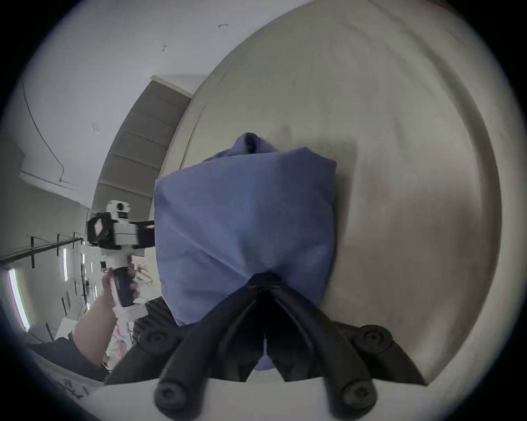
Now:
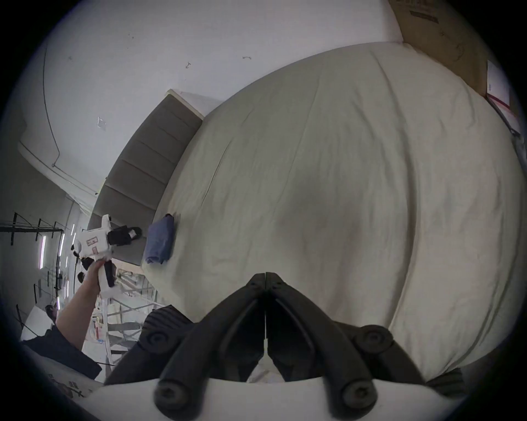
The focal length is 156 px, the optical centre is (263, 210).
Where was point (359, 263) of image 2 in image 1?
[376, 248]
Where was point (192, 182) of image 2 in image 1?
[174, 159]
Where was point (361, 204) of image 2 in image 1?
[365, 118]
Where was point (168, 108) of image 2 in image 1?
[153, 94]
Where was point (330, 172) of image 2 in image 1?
[305, 87]
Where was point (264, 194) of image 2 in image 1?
[222, 147]
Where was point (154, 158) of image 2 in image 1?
[144, 145]
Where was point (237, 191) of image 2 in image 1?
[200, 154]
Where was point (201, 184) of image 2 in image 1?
[179, 158]
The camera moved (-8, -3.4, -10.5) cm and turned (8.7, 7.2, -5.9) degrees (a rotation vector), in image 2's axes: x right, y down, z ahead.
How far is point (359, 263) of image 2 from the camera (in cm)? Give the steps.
Same point in image 1: (376, 248)
Lens distortion: too large to triangulate
Depth ≈ 17.3 cm
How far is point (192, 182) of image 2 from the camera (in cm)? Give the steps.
Same point in image 1: (174, 159)
Lens distortion: too large to triangulate
Depth ≈ 56.9 cm
